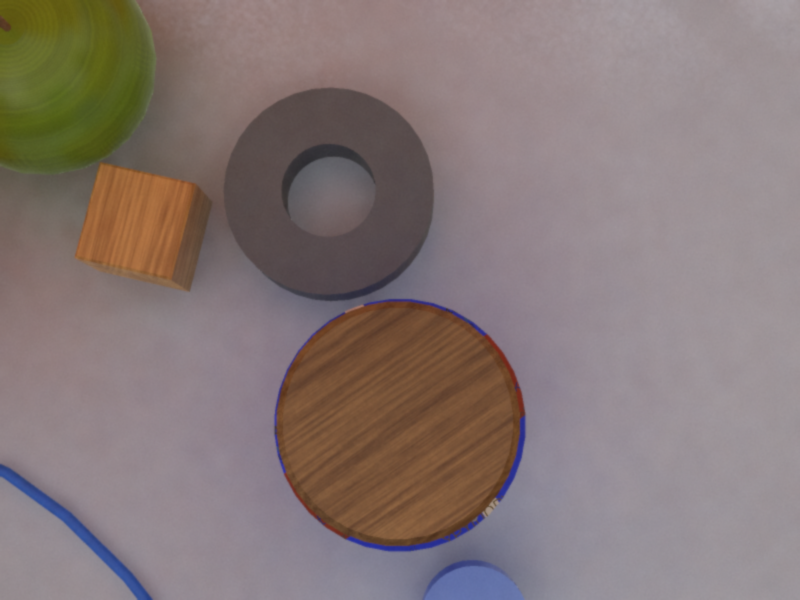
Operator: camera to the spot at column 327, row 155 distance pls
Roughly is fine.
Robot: 44 cm
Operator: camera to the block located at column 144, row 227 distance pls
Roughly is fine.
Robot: 41 cm
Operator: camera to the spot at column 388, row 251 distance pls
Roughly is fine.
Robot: 42 cm
